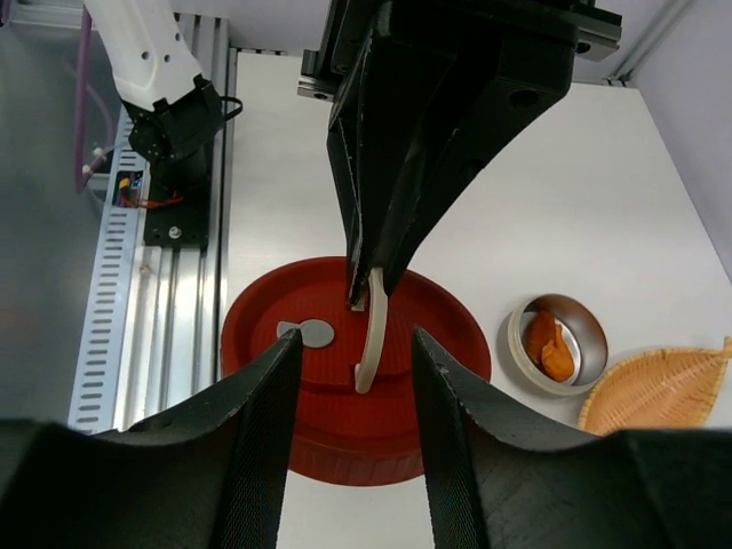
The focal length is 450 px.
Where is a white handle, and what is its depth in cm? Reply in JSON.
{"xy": [367, 368], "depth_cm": 18.1}
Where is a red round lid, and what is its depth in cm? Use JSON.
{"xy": [355, 439], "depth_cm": 17.0}
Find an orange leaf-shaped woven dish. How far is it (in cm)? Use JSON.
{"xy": [665, 388], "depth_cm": 53.2}
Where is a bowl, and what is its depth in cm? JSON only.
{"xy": [583, 332], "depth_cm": 53.4}
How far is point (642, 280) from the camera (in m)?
0.614
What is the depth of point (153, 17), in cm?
36.8
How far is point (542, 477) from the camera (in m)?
0.049
